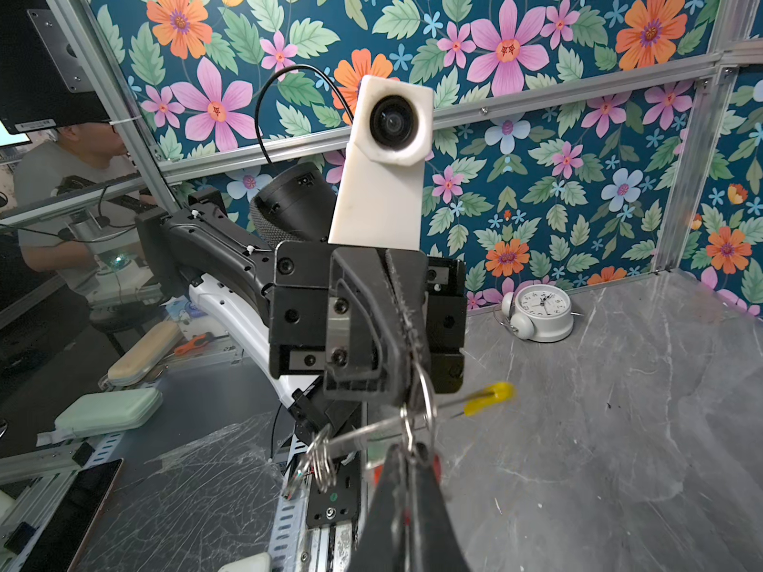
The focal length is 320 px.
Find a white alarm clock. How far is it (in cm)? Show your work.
Position in the image: (538, 308)
Opposite edges: (533, 284), (540, 341)
Apparent span = √((540 - 533)² + (341 - 284)²) = 57 px
Real span ≈ 11.8 cm
Distance = focal length · real span / apparent span = 320 · 11.8 / 57 = 66.2 cm
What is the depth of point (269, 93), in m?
0.551
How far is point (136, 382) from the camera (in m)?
0.695
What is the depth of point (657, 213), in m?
0.737
